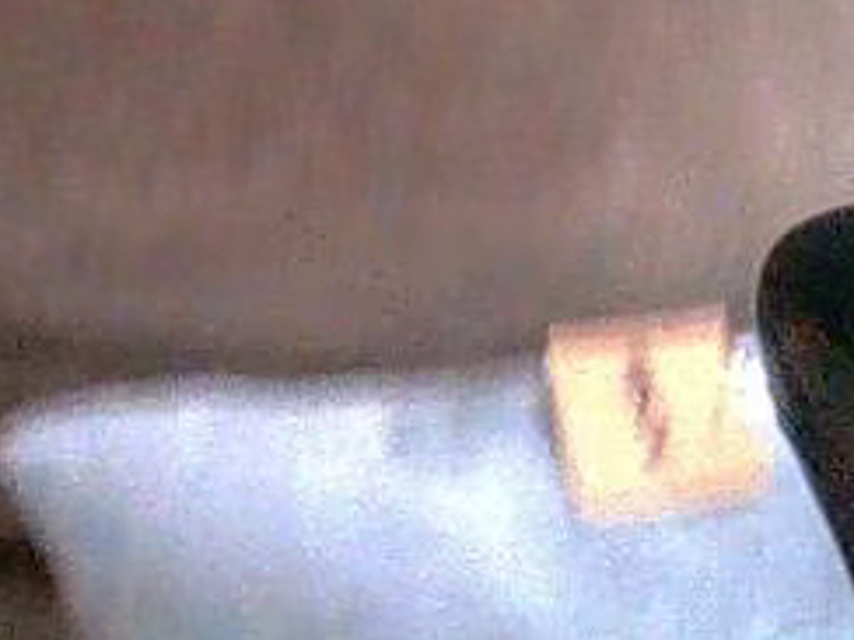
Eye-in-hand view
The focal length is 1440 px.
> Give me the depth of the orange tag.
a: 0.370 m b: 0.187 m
a
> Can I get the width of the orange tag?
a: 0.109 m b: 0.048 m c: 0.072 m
b
